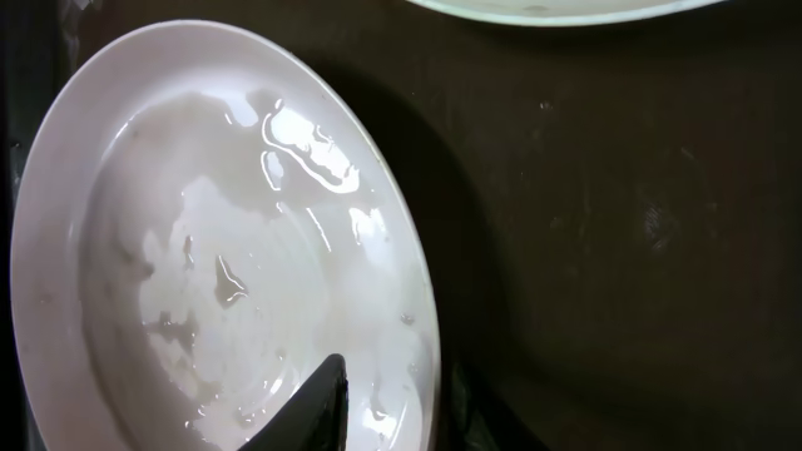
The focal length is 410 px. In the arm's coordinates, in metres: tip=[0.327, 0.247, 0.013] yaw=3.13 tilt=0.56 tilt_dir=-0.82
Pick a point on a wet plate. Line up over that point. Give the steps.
Wet plate: pixel (214, 252)
Going straight down, the gripper lands at: (412, 358)
Offset right in the image ≈ -0.075 m
Offset up in the image ≈ 0.023 m
Image right, in the arm's axes = (cos(yaw), sin(yaw)) = (cos(3.13), sin(3.13)) = (-1.000, 0.012)
Image up, in the arm's axes = (-sin(yaw), cos(yaw)) = (-0.012, -1.000)
Move = offset right * image right + offset up * image up = -0.075 * (-1.000, 0.012) + 0.023 * (-0.012, -1.000) = (0.075, -0.024) m
New position = tip + move = (0.327, 0.247) + (0.075, -0.024) = (0.402, 0.223) m
Length of the move = sqrt(0.075^2 + (-0.024)^2) = 0.079 m
Lined up before the move (within 0.02 m)? 0.079 >= 0.02, so no
